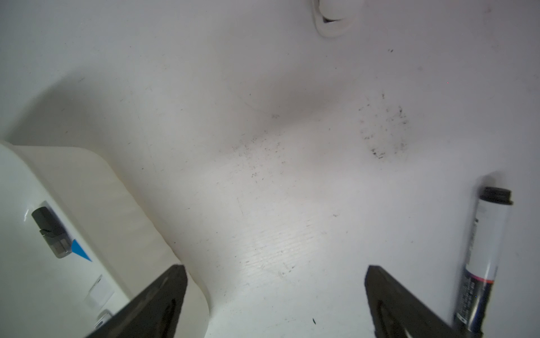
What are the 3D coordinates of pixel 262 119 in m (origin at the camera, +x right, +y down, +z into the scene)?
(-0.006, -0.039, 0.162)

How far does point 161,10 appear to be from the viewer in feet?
0.52

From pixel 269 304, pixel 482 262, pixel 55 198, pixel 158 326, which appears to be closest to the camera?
pixel 158 326

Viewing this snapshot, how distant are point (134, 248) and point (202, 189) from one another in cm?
6.8

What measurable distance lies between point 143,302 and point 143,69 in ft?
0.57

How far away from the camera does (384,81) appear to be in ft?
0.48

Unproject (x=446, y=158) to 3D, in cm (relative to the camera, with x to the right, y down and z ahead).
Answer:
(13.8, -0.7, 14.8)

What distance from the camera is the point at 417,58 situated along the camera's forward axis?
14.0 cm

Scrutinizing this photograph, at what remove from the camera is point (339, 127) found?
0.508ft

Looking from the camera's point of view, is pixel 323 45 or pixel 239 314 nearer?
pixel 323 45

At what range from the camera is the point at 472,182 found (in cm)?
14.8

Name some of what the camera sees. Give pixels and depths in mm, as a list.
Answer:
- box (87, 187): 147 mm
- black marker (482, 257): 142 mm

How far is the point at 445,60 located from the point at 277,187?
0.15 metres

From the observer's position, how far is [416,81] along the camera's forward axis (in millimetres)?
142

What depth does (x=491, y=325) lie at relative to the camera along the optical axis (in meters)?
0.16

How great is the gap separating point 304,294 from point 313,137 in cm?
13.9

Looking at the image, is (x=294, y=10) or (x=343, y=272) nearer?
(x=294, y=10)

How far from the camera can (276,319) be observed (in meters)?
0.19
